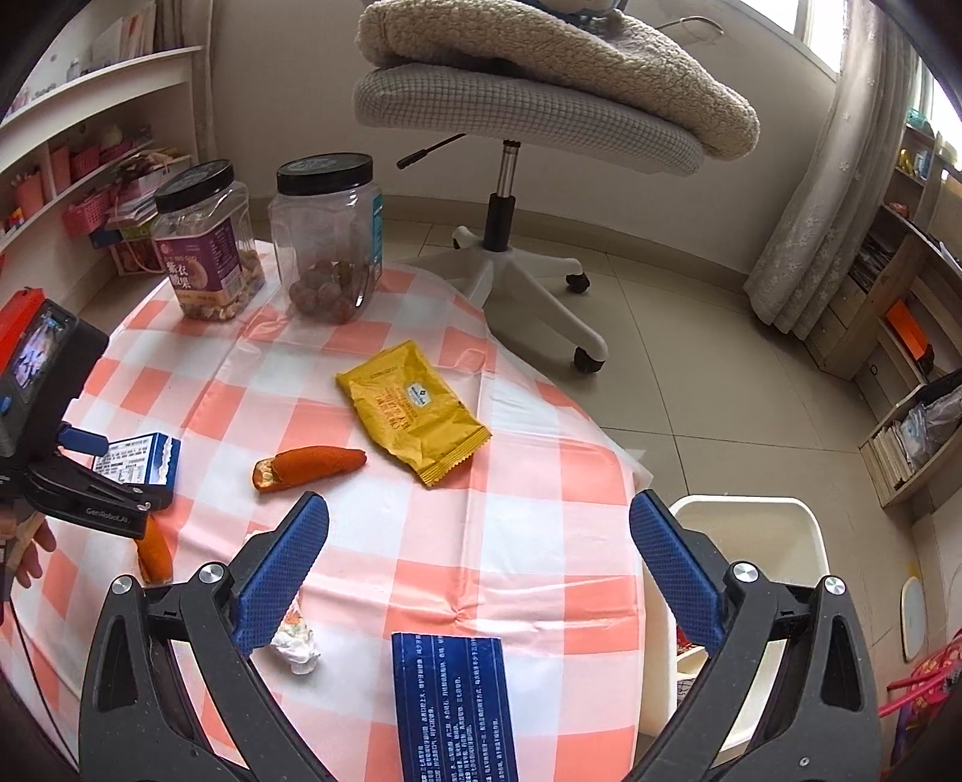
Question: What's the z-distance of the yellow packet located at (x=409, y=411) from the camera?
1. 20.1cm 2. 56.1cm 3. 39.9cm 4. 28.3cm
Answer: 4

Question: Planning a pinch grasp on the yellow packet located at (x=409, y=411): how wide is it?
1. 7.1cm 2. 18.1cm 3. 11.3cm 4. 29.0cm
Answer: 1

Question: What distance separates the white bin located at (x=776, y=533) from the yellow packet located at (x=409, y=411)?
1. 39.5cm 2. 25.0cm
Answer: 1

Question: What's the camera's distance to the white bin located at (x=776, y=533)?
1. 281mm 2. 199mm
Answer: 1

